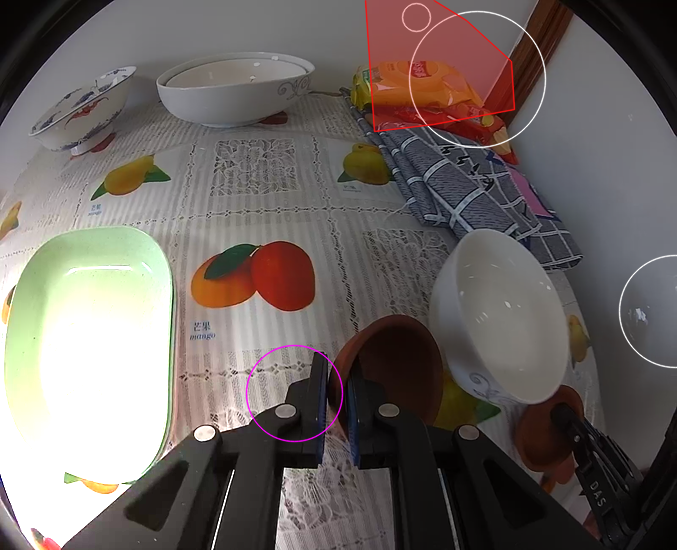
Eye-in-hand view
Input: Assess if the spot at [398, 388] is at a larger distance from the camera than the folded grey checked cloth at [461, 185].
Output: no
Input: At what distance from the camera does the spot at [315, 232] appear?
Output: about 7.6 in
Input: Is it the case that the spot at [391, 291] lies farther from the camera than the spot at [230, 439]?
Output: yes
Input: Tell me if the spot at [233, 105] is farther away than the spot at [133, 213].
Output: yes
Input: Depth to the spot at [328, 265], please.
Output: about 7.2 in
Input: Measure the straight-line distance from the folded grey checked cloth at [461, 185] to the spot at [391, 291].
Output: about 4.3 in
